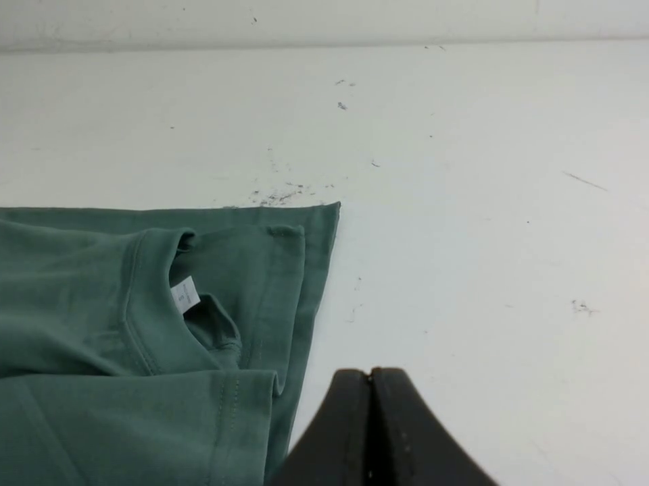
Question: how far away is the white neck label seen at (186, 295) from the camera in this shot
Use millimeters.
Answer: 333

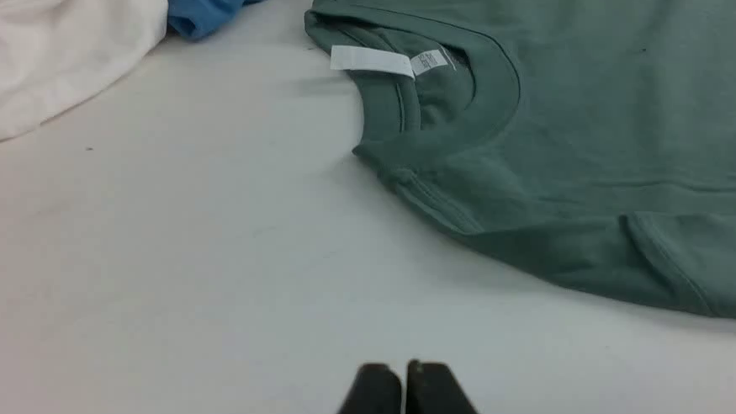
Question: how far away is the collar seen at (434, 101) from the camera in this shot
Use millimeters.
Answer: 400

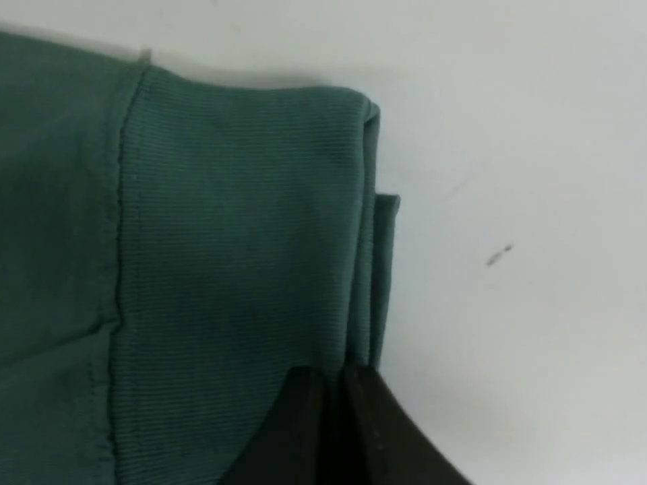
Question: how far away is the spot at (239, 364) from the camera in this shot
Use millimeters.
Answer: 121

